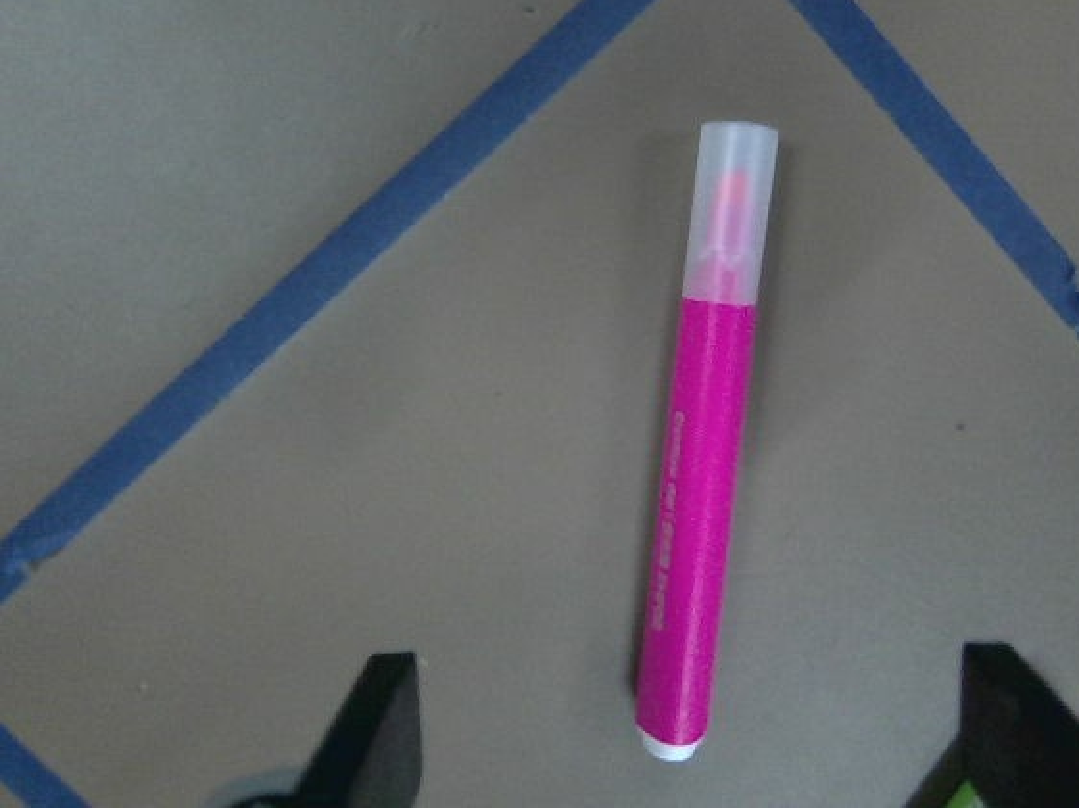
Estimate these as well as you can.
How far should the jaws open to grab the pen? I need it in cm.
Roughly 1.5cm.
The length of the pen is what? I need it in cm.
13.4cm.
